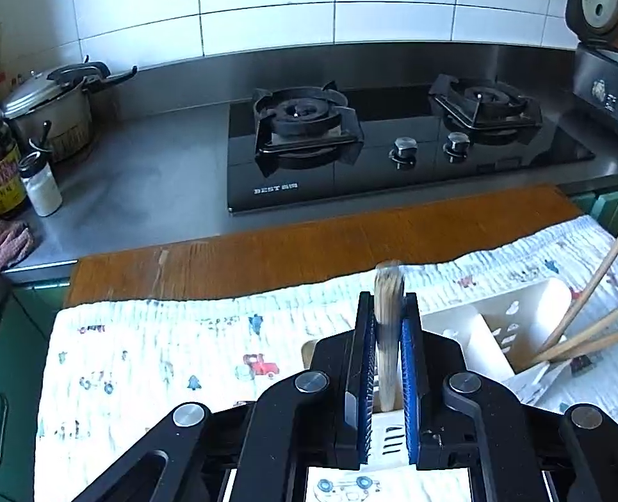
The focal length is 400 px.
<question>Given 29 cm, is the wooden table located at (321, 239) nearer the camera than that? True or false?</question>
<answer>false</answer>
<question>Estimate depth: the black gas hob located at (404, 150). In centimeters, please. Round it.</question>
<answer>67 cm</answer>
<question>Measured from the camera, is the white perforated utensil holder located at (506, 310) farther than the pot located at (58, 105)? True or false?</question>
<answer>false</answer>
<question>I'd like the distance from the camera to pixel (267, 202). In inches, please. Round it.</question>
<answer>24 in</answer>
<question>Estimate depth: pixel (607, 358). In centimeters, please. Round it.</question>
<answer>33 cm</answer>
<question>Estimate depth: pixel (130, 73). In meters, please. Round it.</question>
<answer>0.77 m</answer>
